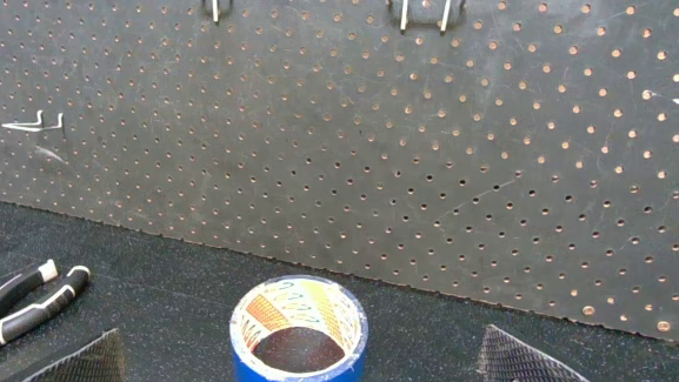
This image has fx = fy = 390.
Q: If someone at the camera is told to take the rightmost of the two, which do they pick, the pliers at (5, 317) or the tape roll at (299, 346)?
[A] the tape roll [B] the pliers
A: [A]
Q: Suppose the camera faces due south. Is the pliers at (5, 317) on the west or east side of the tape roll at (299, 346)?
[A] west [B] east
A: [B]
